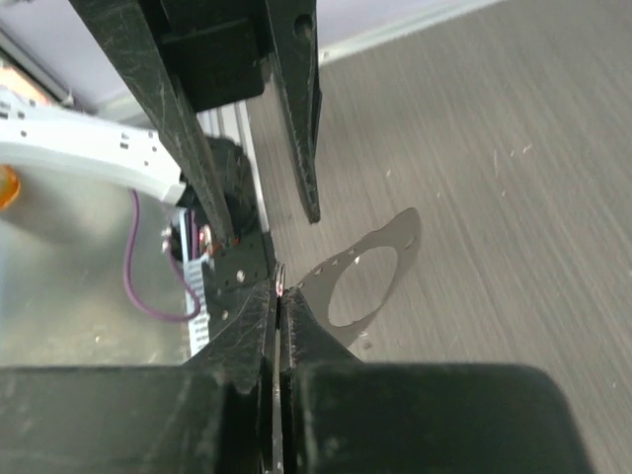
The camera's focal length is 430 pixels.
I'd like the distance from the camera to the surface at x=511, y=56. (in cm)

58.8 cm

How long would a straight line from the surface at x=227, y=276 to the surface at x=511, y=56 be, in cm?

47.7 cm

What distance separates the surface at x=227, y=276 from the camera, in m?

0.543 m

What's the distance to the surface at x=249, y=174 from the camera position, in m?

0.602 m

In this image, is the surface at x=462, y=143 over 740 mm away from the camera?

nope

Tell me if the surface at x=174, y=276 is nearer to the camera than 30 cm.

nope

